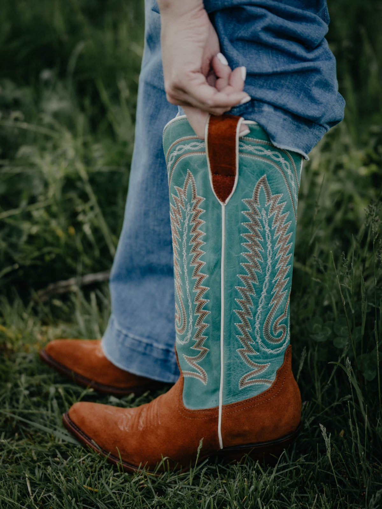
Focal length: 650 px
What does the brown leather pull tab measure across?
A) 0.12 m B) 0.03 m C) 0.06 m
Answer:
B)
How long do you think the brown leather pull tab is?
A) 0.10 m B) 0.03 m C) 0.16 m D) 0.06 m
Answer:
A)
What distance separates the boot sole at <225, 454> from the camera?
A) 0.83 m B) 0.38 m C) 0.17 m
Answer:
A)
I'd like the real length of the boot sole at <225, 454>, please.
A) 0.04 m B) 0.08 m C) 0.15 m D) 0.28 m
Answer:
D)
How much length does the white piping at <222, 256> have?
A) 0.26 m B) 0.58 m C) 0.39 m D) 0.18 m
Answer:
C)
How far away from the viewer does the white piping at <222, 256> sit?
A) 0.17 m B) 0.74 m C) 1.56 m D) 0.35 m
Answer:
B)
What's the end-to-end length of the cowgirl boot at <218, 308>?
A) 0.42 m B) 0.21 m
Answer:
A)
